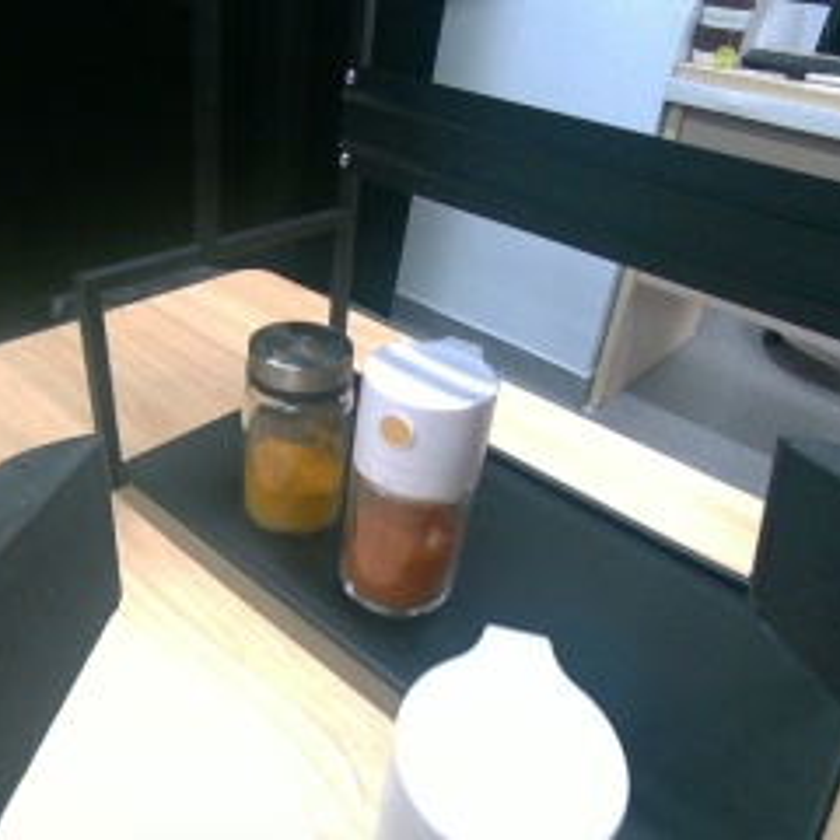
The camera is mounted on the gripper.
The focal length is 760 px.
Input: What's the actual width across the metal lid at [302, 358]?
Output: around 5.1 centimeters
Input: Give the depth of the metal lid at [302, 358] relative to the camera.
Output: around 38.1 centimeters
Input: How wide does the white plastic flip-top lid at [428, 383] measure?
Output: around 5.2 centimeters
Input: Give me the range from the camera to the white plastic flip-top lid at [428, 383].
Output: around 31.6 centimeters
